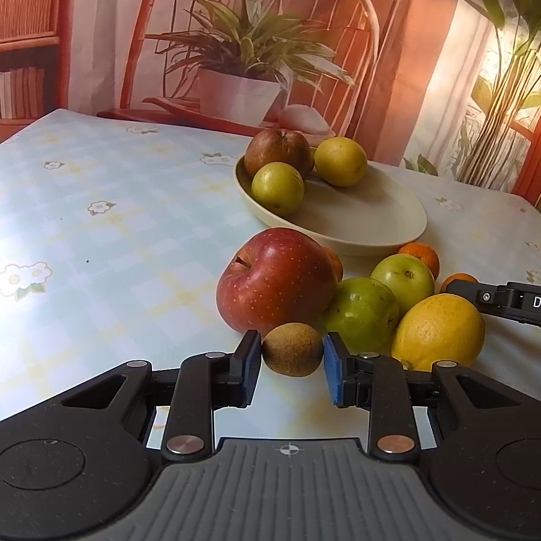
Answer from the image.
In normalised coordinates running from -1 at the right edge to +1 at the left edge, is the cream oval plate at [374, 227]'s horizontal coordinate positive or negative?
(A) negative
(B) positive
A
In pixel coordinates where y counts downward from the top row, which of the red apple at [276, 280] or the green-yellow fruit at [277, 188] has the larger y value?
(A) the green-yellow fruit
(B) the red apple
B
If the camera may only move in a straight line, which of the red apple at [276, 280] or the green-yellow fruit at [277, 188] is the longer trip to bump?
(A) the green-yellow fruit
(B) the red apple
A
Is a small leftward camera yaw a good way to centre the cream oval plate at [374, 227]?
(A) yes
(B) no
B
Trimming the image upward from its lower edge, which of the green-yellow fruit at [277, 188] or the red apple at [276, 280] is the last to be trimmed off?
(A) the red apple
(B) the green-yellow fruit
B
